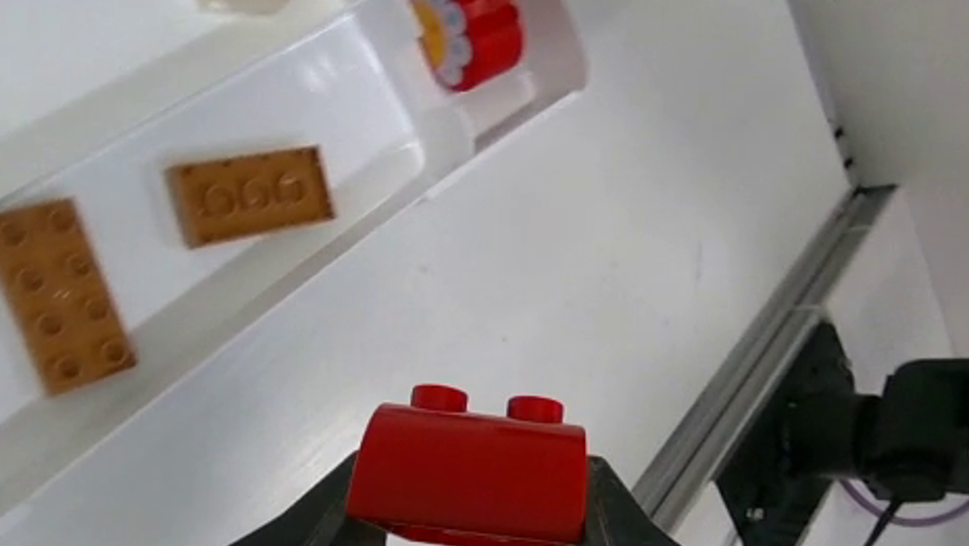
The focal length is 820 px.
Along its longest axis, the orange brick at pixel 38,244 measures six centimetres.
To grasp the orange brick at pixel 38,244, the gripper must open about three centimetres.
